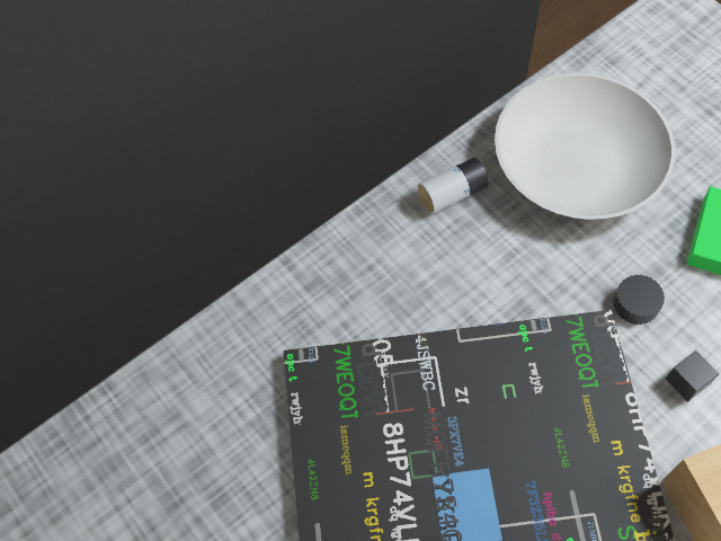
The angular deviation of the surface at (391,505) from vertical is 90 degrees.
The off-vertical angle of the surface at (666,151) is 35 degrees.
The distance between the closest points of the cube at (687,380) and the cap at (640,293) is 3.8 centimeters.
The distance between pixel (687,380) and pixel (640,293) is 7.4 centimeters.
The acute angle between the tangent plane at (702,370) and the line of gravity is 90 degrees.
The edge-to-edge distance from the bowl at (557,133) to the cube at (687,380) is 11.3 centimeters.
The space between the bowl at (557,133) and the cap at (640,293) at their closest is 4.5 centimeters.
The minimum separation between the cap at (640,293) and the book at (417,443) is 0.7 centimeters.
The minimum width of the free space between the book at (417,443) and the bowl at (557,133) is 6.9 centimeters.
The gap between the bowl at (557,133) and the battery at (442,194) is 1.3 centimeters.
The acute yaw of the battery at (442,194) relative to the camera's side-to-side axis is 28 degrees.
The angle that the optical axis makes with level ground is 62 degrees.
